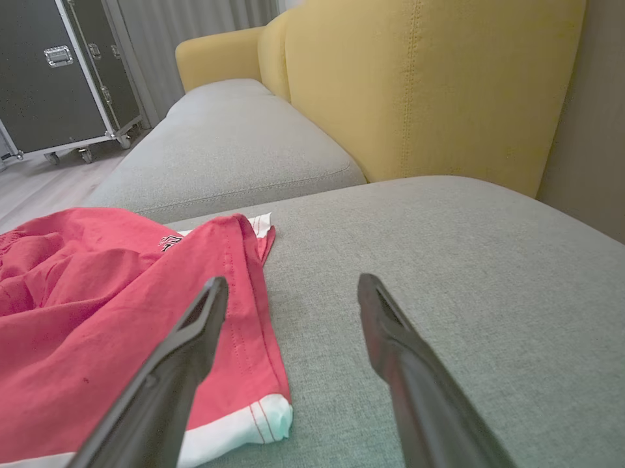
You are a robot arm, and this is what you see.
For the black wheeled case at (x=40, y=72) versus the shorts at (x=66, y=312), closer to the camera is the shorts.
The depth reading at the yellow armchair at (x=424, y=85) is 50.1 cm.
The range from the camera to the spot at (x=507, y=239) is 27.9 cm.
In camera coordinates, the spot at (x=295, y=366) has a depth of 17.7 cm.
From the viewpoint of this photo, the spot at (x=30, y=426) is 12.8 cm away.
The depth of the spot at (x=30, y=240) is 26.0 cm.
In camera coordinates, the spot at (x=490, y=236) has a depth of 28.6 cm.
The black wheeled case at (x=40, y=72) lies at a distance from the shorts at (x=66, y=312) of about 263.2 cm.
